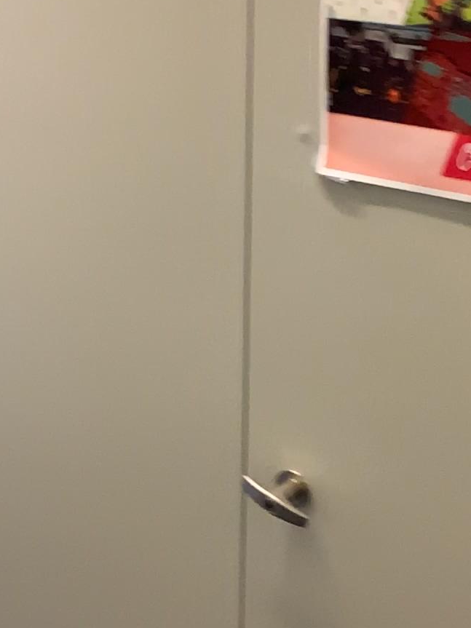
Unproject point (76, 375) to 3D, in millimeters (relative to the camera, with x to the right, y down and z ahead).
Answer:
(-187, 73, 1377)

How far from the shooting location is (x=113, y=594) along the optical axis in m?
1.45

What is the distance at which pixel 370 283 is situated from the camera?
3.59 feet

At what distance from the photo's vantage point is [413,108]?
39.6 inches

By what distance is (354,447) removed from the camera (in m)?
1.16

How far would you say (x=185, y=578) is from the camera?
1365 mm

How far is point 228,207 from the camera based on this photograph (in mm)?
1167

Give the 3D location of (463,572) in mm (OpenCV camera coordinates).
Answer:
(221, 251, 1121)

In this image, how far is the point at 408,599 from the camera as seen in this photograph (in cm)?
117

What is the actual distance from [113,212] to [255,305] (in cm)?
20

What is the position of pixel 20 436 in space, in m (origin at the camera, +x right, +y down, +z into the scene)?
(-0.27, 0.15, 1.47)

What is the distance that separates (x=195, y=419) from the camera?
128 cm

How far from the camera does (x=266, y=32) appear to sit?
1.08 m
